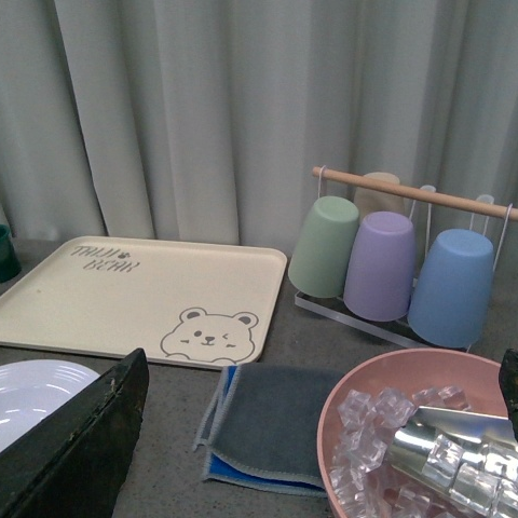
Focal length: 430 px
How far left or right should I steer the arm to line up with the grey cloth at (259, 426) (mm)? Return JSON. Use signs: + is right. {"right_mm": -28}
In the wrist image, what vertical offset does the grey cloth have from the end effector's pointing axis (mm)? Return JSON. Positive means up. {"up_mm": -269}
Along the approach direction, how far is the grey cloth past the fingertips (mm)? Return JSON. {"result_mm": 200}
